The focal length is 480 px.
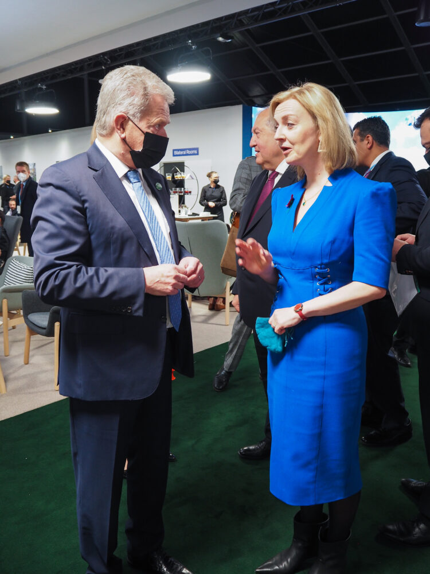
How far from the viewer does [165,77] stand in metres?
11.3

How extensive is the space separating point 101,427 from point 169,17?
849 centimetres

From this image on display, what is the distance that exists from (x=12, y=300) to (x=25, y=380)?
79 cm

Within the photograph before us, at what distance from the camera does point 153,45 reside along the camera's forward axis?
409 inches

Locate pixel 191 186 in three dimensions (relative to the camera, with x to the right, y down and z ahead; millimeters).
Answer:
(-674, -2906, 13914)

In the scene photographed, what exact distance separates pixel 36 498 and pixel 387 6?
8.86 m

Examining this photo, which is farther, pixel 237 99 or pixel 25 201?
pixel 237 99

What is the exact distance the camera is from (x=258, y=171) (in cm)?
375

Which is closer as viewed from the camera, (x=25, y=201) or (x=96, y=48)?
(x=25, y=201)

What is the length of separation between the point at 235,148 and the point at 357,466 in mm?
12133

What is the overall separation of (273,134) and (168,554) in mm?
1837

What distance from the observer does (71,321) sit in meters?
1.40

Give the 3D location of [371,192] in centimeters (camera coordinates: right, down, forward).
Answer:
(45, -27, 137)

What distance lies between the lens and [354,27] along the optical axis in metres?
9.07

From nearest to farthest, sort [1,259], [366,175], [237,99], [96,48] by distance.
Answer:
[366,175]
[1,259]
[96,48]
[237,99]

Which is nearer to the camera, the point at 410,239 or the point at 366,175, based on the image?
the point at 410,239

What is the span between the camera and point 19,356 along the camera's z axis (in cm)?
434

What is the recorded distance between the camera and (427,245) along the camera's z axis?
176 centimetres

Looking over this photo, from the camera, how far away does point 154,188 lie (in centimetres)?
167

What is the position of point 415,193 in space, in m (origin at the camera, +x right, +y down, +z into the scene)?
(1.09, -0.51, 2.62)

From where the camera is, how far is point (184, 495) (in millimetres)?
2277

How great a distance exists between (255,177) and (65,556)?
1.91 meters

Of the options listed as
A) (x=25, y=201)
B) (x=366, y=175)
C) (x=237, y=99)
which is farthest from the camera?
(x=237, y=99)
